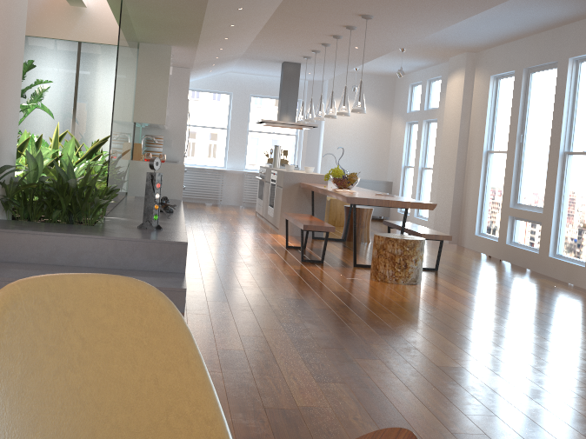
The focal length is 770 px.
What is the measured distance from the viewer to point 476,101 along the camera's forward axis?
34.6 ft

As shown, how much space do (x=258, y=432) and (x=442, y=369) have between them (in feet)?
4.78

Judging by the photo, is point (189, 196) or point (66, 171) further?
point (189, 196)

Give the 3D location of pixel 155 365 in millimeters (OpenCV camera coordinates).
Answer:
(-289, 306, 1635)

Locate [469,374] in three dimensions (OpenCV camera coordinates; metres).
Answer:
(0.90, 0.79, 3.98)

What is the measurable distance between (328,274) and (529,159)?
11.2ft

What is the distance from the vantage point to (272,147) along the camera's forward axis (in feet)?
49.2

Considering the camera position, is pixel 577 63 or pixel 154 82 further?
pixel 154 82

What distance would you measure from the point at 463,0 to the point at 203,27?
2684mm

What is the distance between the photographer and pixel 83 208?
584 cm

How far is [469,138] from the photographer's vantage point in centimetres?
1072

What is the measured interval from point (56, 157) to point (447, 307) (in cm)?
340

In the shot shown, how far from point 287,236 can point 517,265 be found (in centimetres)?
272

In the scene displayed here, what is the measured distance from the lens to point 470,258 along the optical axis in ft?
30.5

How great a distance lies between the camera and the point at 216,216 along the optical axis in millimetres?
11957

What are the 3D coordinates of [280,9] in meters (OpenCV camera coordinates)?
(-0.13, -2.16, 7.82)

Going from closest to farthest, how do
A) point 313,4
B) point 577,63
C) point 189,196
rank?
1. point 313,4
2. point 577,63
3. point 189,196

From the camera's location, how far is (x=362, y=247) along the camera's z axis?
949 cm

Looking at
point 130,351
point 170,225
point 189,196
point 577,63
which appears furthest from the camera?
point 189,196

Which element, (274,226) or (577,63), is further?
(274,226)

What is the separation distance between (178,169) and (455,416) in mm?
6841

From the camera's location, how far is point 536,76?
29.5ft

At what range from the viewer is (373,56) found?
419 inches
